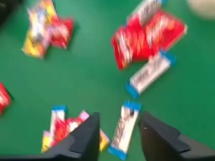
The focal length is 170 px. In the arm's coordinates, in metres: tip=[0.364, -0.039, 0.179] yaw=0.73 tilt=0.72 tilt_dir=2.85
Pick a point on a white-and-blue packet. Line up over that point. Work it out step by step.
White-and-blue packet: pixel (122, 130)
Going straight down, the gripper lands at: (159, 126)
Gap right in the picture ≈ -0.063 m
Gap up in the picture ≈ -0.006 m
Picture right, in the arm's axes = (cos(yaw), sin(yaw)) = (cos(0.73), sin(0.73)) = (0.745, 0.667)
Picture up, in the arm's axes = (-sin(yaw), cos(yaw)) = (-0.667, 0.745)
Move = gap right * picture right + gap up * picture up = -0.063 * (0.745, 0.667) + (-0.006) * (-0.667, 0.745) = (-0.043, -0.046) m
Target = tip + move = (0.364, -0.039) + (-0.043, -0.046) = (0.321, -0.085) m
Length of the move = sqrt((-0.043)^2 + (-0.046)^2) = 0.063 m
Lined up already (within 0.02 m)? 0.063 >= 0.02, so no
